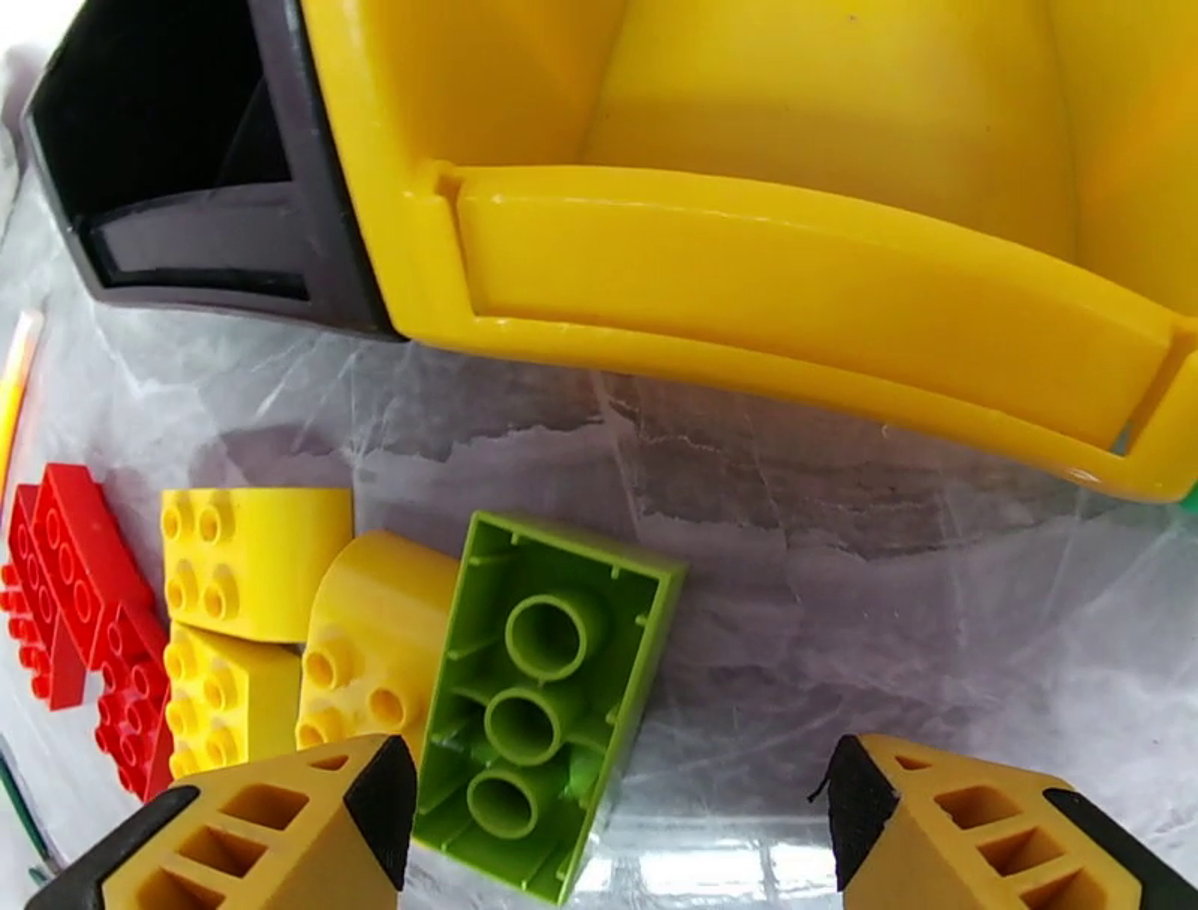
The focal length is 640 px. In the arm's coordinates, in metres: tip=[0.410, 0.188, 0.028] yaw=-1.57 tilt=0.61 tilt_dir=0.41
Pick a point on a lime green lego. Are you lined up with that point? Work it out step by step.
Lime green lego: pixel (547, 696)
Spot straight below the gripper: (633, 765)
Offset right in the picture ≈ -0.012 m
Offset up in the picture ≈ 0.013 m
Picture right, in the arm's axes = (cos(yaw), sin(yaw)) = (cos(-1.57), sin(-1.57)) = (0.001, -1.000)
Picture up, in the arm's axes = (-sin(yaw), cos(yaw)) = (1.000, 0.001)
Move = offset right × picture right + offset up × picture up = -0.012 × (0.001, -1.000) + 0.013 × (1.000, 0.001) = (0.013, 0.012) m
New position = tip + move = (0.410, 0.188) + (0.013, 0.012) = (0.423, 0.200) m
Length of the move = √(0.013² + 0.012²) = 0.018 m
Lined up (within 0.02 m)? 0.018 < 0.02, so yes
